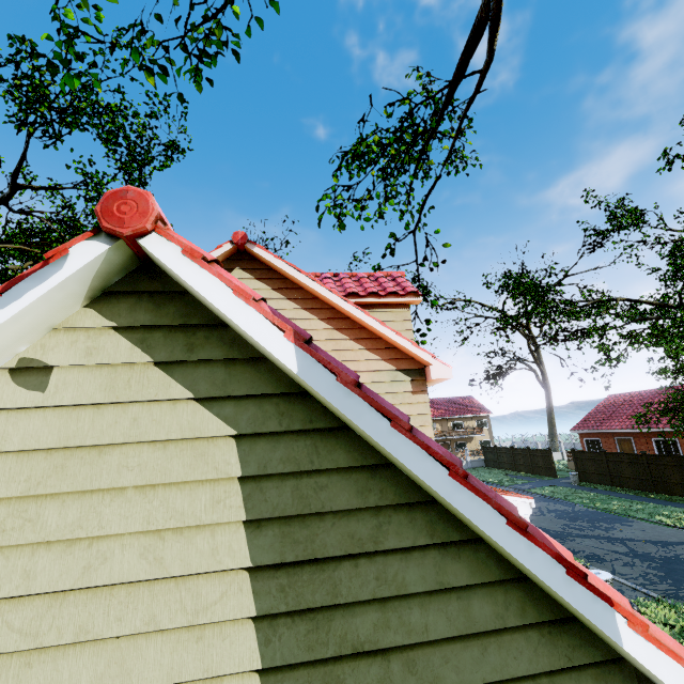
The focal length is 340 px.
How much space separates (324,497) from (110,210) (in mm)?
2213

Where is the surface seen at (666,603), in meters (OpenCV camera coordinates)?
(8.91, 7.18, 9.39)

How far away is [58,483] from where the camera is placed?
6.51 ft

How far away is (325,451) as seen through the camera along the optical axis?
2223mm

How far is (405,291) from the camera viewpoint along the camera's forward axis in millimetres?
8516

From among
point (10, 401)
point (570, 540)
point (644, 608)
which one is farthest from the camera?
point (570, 540)

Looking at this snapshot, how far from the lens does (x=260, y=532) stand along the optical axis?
6.75 feet

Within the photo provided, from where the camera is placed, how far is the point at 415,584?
82.0 inches

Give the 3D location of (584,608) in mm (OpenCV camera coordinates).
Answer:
(1340, 1476, 1893)

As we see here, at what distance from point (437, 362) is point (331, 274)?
12.9ft

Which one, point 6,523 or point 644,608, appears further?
point 644,608

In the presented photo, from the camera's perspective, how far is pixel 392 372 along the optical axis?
761 centimetres

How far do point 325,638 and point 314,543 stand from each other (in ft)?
1.62

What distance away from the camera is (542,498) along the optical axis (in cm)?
2369

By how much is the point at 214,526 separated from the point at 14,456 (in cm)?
123

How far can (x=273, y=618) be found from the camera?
1954 millimetres

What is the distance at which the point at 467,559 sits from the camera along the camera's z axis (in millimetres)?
2162

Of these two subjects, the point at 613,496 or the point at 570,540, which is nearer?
the point at 570,540

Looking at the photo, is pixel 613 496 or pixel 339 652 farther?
pixel 613 496

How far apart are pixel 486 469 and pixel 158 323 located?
43010mm

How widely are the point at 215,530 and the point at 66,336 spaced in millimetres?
1561

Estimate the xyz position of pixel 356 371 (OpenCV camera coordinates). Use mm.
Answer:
(317, 646, 7516)

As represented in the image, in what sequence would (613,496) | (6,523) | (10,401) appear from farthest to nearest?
(613,496) > (10,401) > (6,523)
